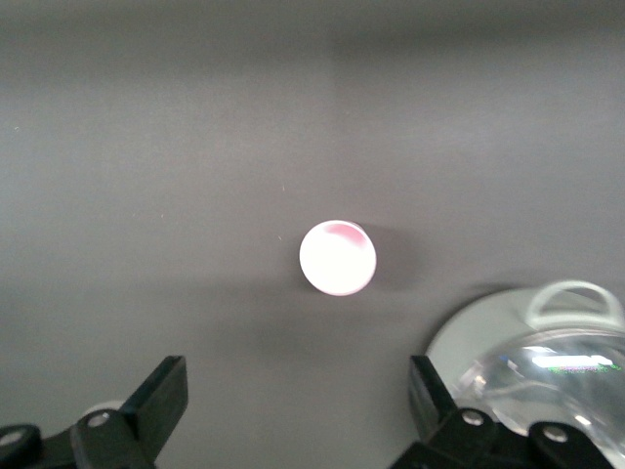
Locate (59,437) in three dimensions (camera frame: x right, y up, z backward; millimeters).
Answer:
(-74, -58, -108)

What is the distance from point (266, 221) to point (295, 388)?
226mm

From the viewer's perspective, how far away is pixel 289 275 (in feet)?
1.59

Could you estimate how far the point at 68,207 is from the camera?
52.6 centimetres

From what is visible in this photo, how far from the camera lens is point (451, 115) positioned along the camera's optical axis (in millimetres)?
425

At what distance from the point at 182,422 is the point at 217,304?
0.627 feet

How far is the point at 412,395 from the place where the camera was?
0.473ft

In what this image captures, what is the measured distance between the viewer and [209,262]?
501 millimetres

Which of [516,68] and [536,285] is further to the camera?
[536,285]

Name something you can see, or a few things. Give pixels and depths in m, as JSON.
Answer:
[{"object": "pink cup", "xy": [337, 257], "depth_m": 0.416}]

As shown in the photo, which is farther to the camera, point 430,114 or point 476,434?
point 430,114

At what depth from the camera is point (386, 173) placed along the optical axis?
17.56 inches

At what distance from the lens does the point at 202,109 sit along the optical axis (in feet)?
1.55

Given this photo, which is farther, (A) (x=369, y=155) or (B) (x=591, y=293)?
(A) (x=369, y=155)

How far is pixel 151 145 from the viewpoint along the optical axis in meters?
0.49

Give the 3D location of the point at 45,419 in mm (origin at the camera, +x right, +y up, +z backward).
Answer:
(-420, -286, -583)

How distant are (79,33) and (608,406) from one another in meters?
0.76

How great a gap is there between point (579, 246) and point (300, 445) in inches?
16.93
